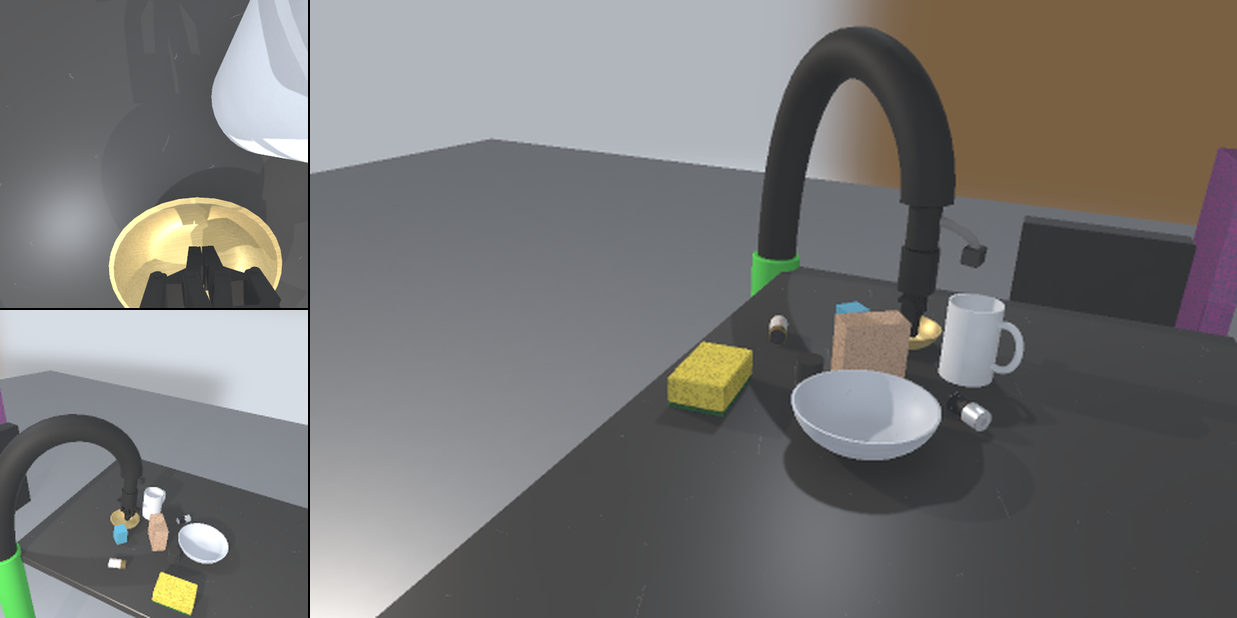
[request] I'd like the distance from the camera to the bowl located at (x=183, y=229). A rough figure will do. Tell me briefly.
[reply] Close to 13 cm.
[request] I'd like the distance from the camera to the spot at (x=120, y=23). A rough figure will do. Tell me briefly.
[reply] Close to 14 cm.
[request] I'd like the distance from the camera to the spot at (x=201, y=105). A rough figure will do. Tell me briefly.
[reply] Close to 13 cm.
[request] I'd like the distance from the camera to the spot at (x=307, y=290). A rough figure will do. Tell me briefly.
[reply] Close to 13 cm.
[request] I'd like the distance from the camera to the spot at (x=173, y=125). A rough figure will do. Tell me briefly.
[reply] Close to 14 cm.
